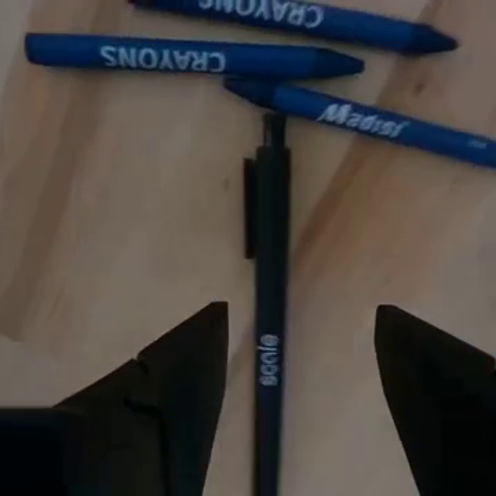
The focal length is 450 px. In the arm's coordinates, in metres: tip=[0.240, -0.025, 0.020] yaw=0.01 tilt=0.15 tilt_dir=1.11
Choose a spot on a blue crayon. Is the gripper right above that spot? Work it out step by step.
Blue crayon: pixel (291, 101)
Going straight down, the gripper lands at: (292, 286)
Gap right in the picture ≈ -0.002 m
Gap up in the picture ≈ 0.056 m
Picture right, in the arm's axes = (cos(yaw), sin(yaw)) = (cos(0.01), sin(0.01)) = (1.000, 0.010)
Picture up, in the arm's axes = (-sin(yaw), cos(yaw)) = (-0.010, 1.000)
Move = gap right · picture right + gap up · picture up = -0.002 · (1.000, 0.010) + 0.056 · (-0.010, 1.000) = (-0.003, 0.056) m
Target = tip + move = (0.240, -0.025) + (-0.003, 0.056) = (0.237, 0.031) m
Length of the move = √((-0.003)² + 0.056²) = 0.056 m
Lined up (within 0.02 m)? 0.056 ≥ 0.02, so no
